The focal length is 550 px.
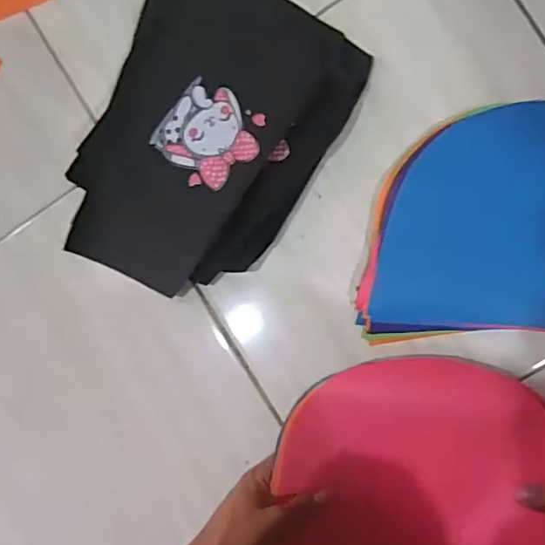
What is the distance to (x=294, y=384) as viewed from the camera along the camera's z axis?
1.705 feet

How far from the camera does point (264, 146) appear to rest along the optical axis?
520 millimetres

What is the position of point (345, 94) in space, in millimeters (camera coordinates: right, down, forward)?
(70, -164, 520)

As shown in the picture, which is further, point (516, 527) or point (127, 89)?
point (127, 89)

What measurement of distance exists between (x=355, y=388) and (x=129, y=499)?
26.5 centimetres

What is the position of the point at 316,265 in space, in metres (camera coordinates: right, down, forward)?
(0.042, -0.005, 0.520)

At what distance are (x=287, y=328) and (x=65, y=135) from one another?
0.29 meters

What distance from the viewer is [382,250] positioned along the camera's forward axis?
49.8cm

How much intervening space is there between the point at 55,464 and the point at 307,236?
35.9cm

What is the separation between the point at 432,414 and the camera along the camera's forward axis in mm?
471

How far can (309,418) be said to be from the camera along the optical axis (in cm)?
47.2

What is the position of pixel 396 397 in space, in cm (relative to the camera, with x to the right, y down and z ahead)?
(11.1, 11.3, 47.6)

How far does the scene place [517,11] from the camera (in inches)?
19.63

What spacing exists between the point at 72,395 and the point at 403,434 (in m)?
0.34

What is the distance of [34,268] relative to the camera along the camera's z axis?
1.879 feet

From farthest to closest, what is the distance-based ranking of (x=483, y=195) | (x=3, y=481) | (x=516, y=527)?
(x=3, y=481)
(x=483, y=195)
(x=516, y=527)

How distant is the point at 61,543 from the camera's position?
0.56m

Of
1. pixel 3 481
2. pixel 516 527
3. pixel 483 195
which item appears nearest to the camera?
pixel 516 527

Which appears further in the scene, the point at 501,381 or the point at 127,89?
the point at 127,89

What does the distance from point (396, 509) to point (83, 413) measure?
1.078ft

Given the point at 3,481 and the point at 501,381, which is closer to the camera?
the point at 501,381

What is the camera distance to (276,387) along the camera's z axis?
20.59 inches

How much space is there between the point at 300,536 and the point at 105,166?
386mm
